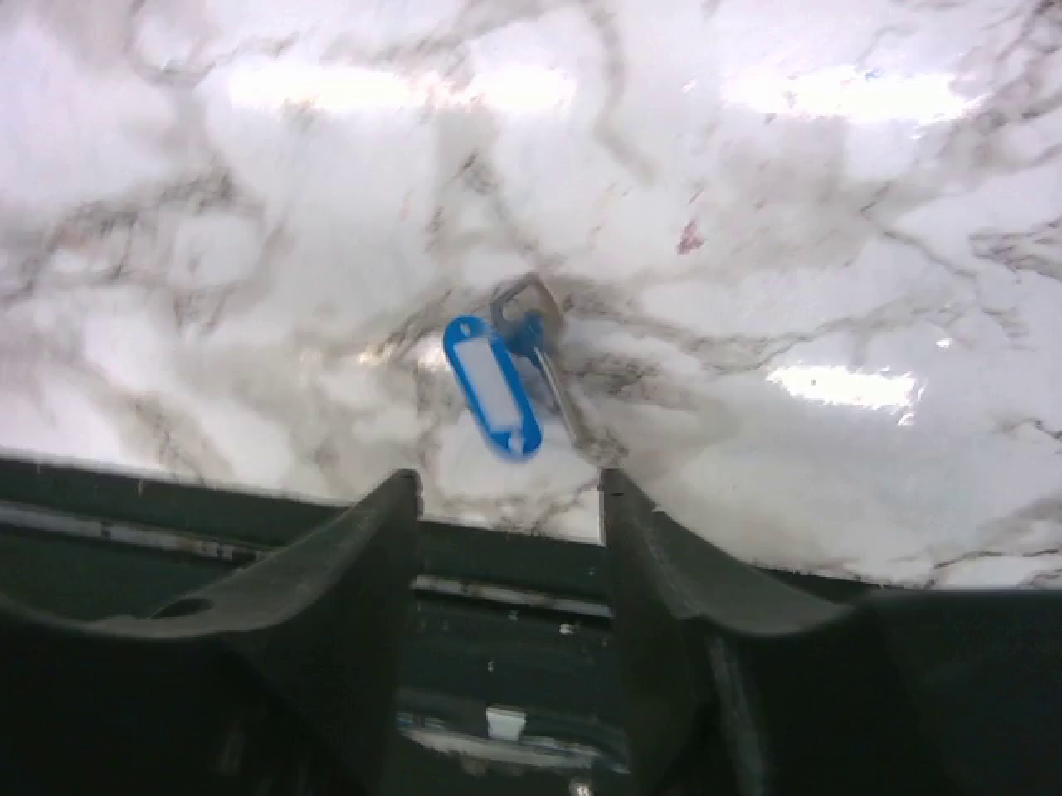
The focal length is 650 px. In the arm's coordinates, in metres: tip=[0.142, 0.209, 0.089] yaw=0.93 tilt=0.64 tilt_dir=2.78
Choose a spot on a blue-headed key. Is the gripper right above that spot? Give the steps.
Blue-headed key: pixel (477, 355)
Going straight down, the gripper lands at: (561, 403)
Error right in the image ≈ -0.025 m
Error up in the image ≈ 0.017 m
Image right, in the arm's axes = (cos(yaw), sin(yaw)) = (cos(0.93), sin(0.93)) = (0.598, 0.802)
Image up, in the arm's axes = (-sin(yaw), cos(yaw)) = (-0.802, 0.598)
Move = error right × image right + error up × image up = -0.025 × (0.598, 0.802) + 0.017 × (-0.802, 0.598) = (-0.029, -0.010) m
New position = tip + move = (0.142, 0.209) + (-0.029, -0.010) = (0.113, 0.199) m
Distance to move = √((-0.029)² + (-0.010)²) = 0.031 m
Lined up (within 0.02 m)? 0.031 ≥ 0.02, so no
